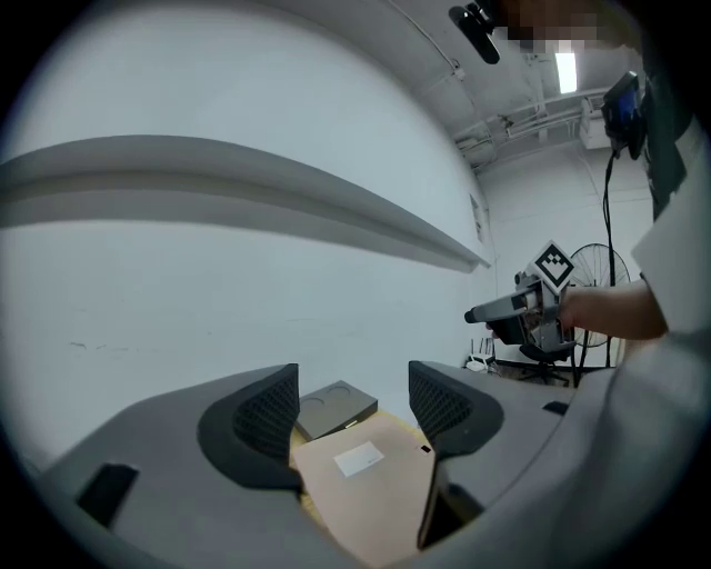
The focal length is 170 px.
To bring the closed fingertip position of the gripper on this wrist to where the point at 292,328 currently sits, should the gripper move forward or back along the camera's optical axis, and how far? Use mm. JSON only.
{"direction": "forward", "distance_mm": 394}

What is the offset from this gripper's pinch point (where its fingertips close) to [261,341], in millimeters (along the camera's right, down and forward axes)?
(-288, 119, 332)

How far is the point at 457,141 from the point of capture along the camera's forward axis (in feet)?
5.378

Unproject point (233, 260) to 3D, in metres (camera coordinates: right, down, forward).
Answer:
(-0.343, -0.064, 0.406)

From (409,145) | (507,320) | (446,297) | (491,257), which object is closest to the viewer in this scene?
(507,320)

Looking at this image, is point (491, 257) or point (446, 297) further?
point (491, 257)

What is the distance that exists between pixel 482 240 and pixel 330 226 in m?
2.019

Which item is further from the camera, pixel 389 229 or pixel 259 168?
pixel 389 229

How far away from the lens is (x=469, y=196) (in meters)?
1.556

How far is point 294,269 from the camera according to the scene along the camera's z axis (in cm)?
51.9

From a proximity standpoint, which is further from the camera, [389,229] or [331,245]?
[389,229]

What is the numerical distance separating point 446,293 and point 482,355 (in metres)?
1.004

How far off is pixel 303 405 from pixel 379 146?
997mm

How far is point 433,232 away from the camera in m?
0.903

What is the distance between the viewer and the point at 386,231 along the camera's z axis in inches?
31.76

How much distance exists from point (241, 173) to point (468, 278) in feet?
6.652

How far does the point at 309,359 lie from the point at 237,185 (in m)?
0.606

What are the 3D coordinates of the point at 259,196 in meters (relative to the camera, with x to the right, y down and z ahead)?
(-0.304, -0.273, 0.448)

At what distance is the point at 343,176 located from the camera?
1.500 feet

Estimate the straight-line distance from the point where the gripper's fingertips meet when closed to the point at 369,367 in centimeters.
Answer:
66.6

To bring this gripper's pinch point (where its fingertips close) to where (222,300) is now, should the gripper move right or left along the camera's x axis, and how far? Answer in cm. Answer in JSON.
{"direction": "left", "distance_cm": 37.1}

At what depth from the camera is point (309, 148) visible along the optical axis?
38.9 cm

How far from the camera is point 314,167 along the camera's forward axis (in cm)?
39.9

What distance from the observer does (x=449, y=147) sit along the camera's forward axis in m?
1.379

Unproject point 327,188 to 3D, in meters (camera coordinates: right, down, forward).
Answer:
(-0.096, -0.310, 0.501)

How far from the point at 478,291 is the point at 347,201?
6.711 feet

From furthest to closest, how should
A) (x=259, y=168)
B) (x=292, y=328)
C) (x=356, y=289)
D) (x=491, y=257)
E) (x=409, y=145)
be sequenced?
(x=491, y=257)
(x=409, y=145)
(x=356, y=289)
(x=292, y=328)
(x=259, y=168)
